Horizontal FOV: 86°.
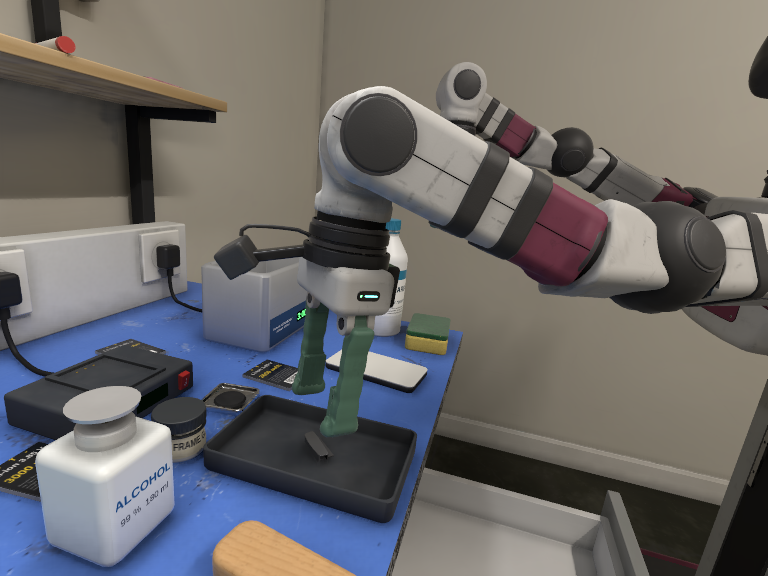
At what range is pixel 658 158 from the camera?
51.11 inches

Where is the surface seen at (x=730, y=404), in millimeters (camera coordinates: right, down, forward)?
(1174, 395, 1399)

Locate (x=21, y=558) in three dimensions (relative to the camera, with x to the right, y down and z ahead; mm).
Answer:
(-232, 173, 265)

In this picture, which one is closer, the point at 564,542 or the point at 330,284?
the point at 330,284

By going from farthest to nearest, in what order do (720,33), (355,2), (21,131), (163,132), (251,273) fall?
(355,2)
(720,33)
(163,132)
(21,131)
(251,273)

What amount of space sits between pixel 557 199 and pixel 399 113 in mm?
112

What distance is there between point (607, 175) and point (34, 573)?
0.870 metres

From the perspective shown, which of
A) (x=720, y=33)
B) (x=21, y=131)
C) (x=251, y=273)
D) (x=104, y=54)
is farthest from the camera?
(x=720, y=33)

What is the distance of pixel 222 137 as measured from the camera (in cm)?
107.5

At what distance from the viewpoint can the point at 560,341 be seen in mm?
1510

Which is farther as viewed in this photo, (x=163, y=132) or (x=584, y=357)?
(x=584, y=357)

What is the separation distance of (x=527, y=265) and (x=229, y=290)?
0.430 metres

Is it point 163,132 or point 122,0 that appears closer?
point 122,0

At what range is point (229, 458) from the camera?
1.121 feet

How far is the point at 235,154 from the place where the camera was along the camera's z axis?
113.6cm

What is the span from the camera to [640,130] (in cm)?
129.5

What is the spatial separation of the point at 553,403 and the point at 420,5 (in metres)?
1.496

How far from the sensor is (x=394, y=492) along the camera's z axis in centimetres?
32.0

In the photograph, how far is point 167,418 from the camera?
352 millimetres

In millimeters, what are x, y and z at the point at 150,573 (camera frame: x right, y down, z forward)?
(-149, 182, 263)

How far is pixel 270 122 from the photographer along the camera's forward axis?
1.271 metres

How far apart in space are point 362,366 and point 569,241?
171 mm

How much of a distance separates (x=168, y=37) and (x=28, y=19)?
285 mm
